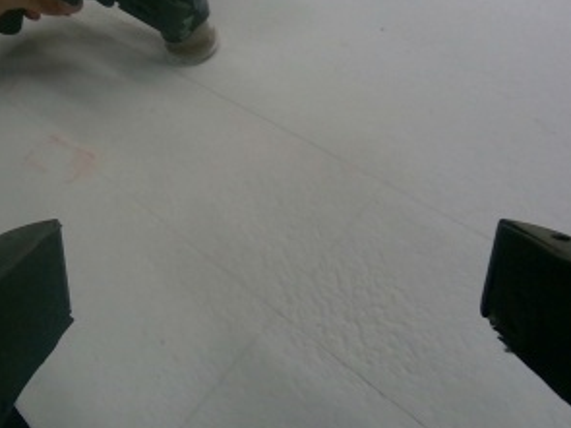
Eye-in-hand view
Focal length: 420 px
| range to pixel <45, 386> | 181mm |
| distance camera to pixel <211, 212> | 228mm |
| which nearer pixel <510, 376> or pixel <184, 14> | Pixel <510, 376> |
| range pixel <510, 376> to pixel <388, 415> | 52mm |
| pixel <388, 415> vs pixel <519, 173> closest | Pixel <388, 415> |
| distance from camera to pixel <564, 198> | 227mm |
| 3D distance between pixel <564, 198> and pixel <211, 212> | 179mm |
